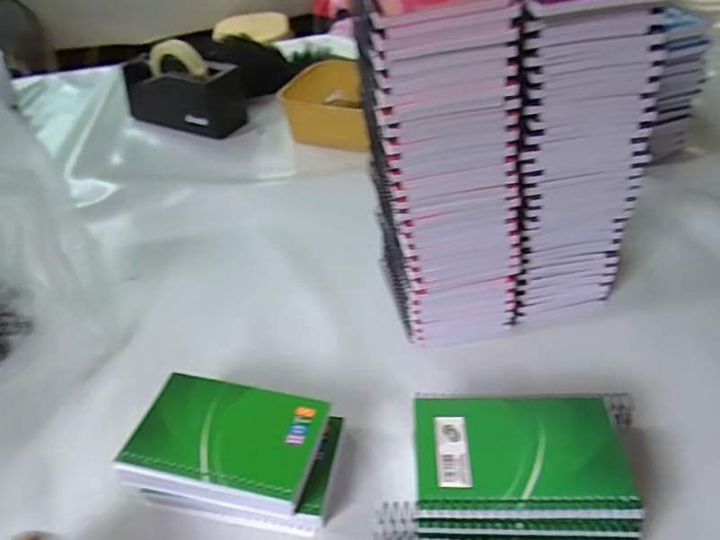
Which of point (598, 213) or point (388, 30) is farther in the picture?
point (598, 213)

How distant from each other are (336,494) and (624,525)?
0.616 feet

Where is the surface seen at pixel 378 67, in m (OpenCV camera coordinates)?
(0.012, -0.128, 0.359)

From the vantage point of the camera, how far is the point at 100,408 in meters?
0.494

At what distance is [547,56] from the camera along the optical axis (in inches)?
14.59

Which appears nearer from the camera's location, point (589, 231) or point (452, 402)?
point (452, 402)

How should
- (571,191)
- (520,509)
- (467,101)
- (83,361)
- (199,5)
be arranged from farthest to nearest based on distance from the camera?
1. (199,5)
2. (83,361)
3. (571,191)
4. (467,101)
5. (520,509)

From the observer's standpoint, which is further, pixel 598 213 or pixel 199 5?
pixel 199 5

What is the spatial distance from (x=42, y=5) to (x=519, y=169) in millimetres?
2124

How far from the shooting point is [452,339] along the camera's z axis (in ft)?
1.661

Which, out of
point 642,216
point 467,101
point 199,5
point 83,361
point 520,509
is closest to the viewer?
point 520,509

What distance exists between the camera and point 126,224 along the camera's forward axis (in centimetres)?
72.3

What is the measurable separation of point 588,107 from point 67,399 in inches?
19.03

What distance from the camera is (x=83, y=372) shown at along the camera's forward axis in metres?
0.513

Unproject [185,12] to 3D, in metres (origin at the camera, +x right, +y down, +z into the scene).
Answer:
(-0.646, -0.955, 2.095)

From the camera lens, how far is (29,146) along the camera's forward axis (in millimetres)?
563

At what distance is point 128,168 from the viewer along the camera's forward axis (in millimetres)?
835

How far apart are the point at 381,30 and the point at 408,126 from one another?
6.3cm

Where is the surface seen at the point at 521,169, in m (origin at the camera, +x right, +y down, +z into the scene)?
(0.120, -0.074, 0.421)

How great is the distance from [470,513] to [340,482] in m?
0.115

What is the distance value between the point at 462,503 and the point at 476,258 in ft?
0.639

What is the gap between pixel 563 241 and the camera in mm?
475

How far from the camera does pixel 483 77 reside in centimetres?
36.3
